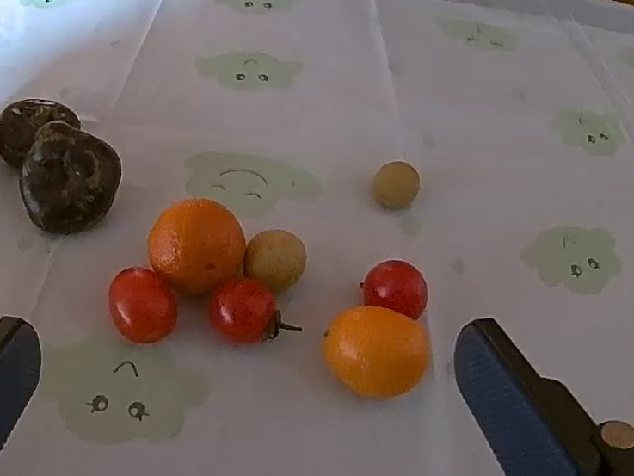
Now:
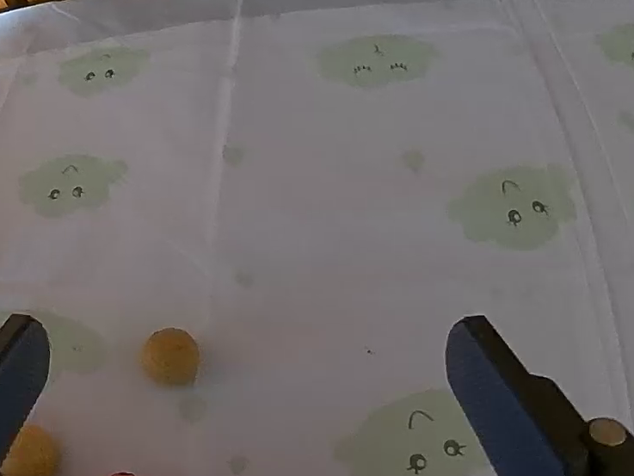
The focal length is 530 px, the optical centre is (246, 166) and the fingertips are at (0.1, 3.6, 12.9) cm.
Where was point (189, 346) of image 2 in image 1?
[413, 176]
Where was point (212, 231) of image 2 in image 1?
[396, 111]
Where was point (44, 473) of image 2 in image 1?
[298, 270]
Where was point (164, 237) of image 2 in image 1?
[355, 113]
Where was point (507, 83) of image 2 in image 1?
[568, 66]
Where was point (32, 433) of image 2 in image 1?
[284, 233]
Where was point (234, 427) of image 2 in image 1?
[449, 239]
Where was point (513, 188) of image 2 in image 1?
[585, 123]
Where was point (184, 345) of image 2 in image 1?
[410, 175]
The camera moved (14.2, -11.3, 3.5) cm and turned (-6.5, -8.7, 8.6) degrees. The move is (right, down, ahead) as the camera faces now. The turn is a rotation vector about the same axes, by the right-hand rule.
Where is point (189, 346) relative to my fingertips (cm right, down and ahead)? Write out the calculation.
Same point in image 1: (413, 176)
Lens distortion: small
With the camera's turn undone = (413, 176) rotated by (6.5, 8.7, -8.6) degrees = (503, 81)
Shift in x = 503 - 189 = 314 px
Pixels from centre = 503 - 246 = 257 px
Depth = (focal length · move right - pixels from centre · move ahead) / shift = (530 · 14.2 - 257 · 3.5) / 314 = (7526 - 899.5) / 314 = 6626.5 / 314 = 21.1 cm
Right of the camera ≈ -2.4 cm
Down from the camera ≈ 7.5 cm
From the fingertips = (right, down, depth) - fingertips = (-2.4, 7.5, 21.1) - (0.1, 3.6, 12.9) = (-2.5, 3.9, 8.2) cm
Between the fingers? no
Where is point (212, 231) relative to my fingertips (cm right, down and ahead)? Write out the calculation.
Same point in image 1: (396, 111)
Lens distortion: small
With the camera's turn undone = (396, 111) rotated by (6.5, 8.7, -8.6) degrees = (476, 14)
Shift in x = 476 - 212 = 264 px
Pixels from centre = 476 - 246 = 230 px
Depth = (focal length · move right - pixels from centre · move ahead) / shift = (530 · 14.2 - 230 · 3.5) / 264 = (7526 - 805) / 264 = 6721 / 264 = 25.5 cm
Right of the camera = (x - centre x) · depth / focal length = (212 - 246) · 25.5 / 530 = -1.6 cm
Down from the camera = (y - centre y) · depth / focal length = (231 - 166) · 25.5 / 530 = 3.1 cm
From the fingertips = (right, down, depth) - fingertips = (-1.6, 3.1, 25.5) - (0.1, 3.6, 12.9) = (-1.7, -0.5, 12.6) cm
Between the fingers? no
